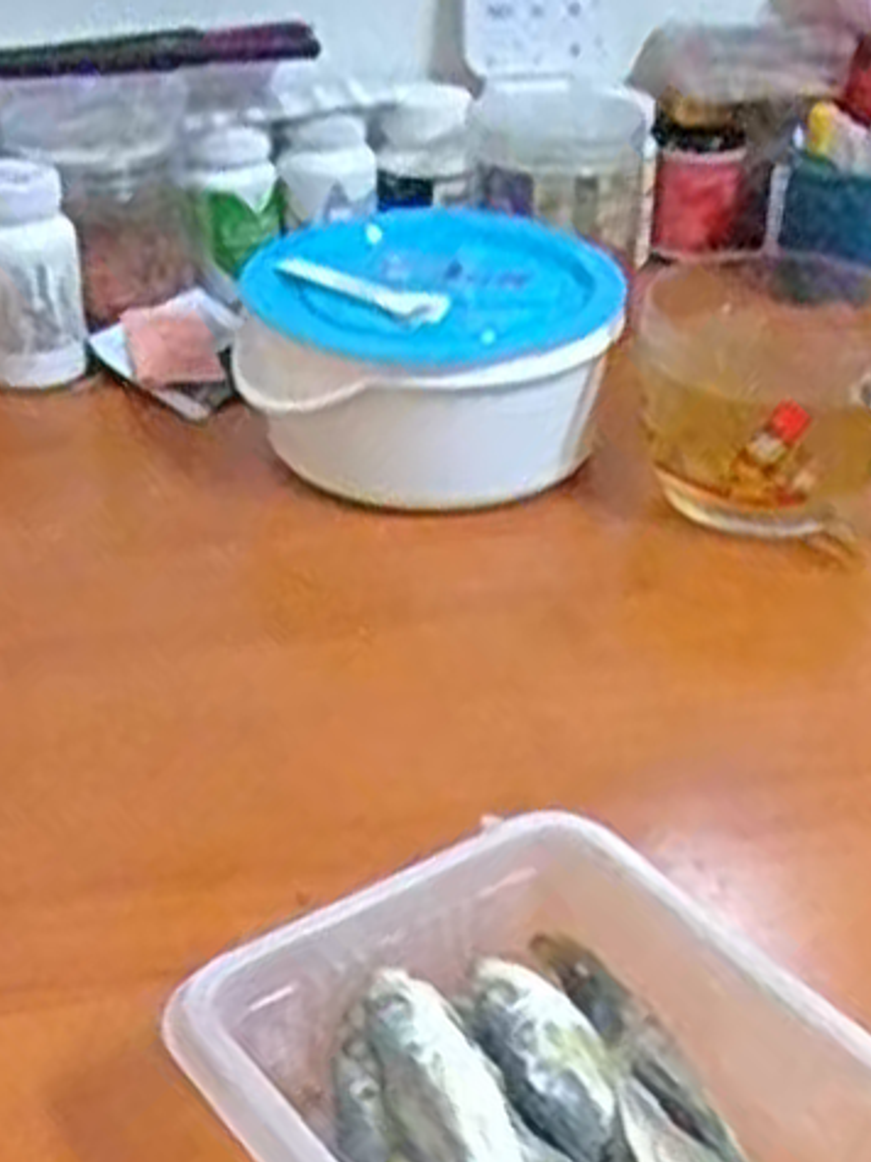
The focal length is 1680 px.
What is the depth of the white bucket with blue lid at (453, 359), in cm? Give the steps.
Opposite edges: (232, 339), (619, 339)
Actual span ~ 16.1 cm
Apparent span = 619 - 232 = 387 px
Distance from the camera = focal length * actual span / apparent span = 1680 * 16.1 / 387 = 69.9 cm
